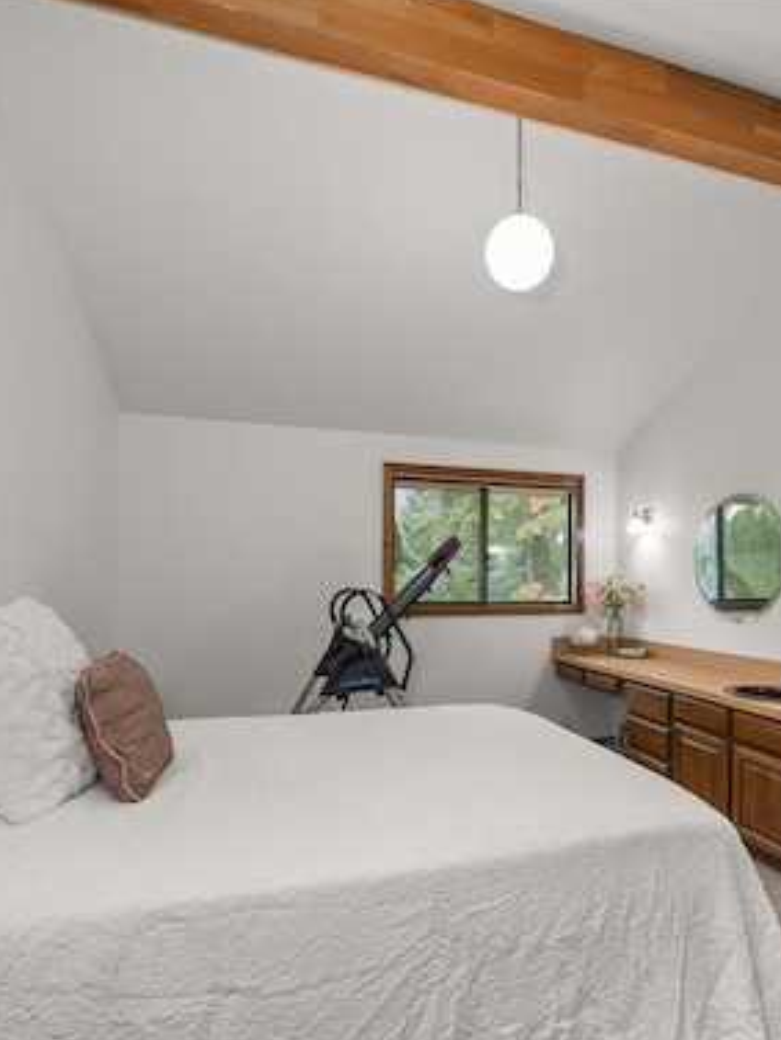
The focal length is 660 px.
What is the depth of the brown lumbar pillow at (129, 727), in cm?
161.8
